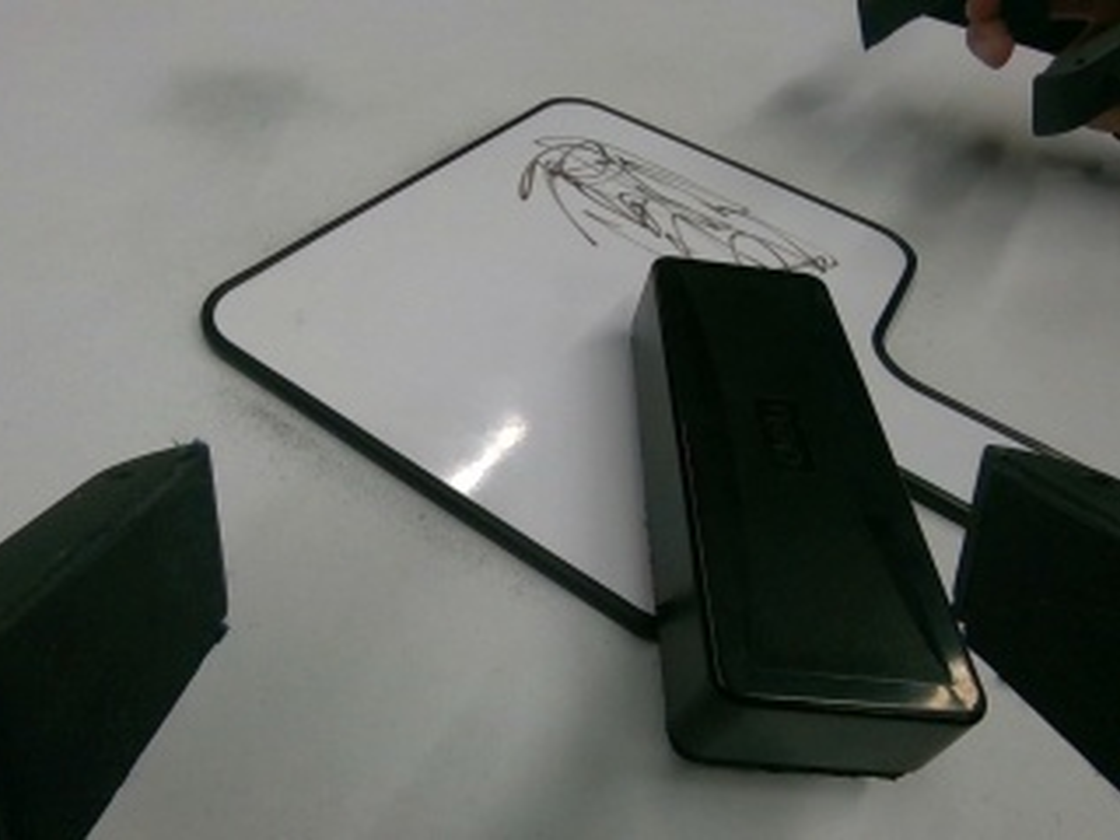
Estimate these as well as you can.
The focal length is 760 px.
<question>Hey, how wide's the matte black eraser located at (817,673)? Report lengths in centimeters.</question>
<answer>Something like 5.2 cm.</answer>
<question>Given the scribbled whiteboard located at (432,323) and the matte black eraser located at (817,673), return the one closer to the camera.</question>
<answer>Closer: the matte black eraser</answer>
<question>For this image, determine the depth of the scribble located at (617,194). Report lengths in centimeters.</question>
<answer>Roughly 27.9 cm from the viewpoint.</answer>
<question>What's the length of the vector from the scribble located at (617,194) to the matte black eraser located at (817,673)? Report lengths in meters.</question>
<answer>About 0.198 m, straight-line.</answer>
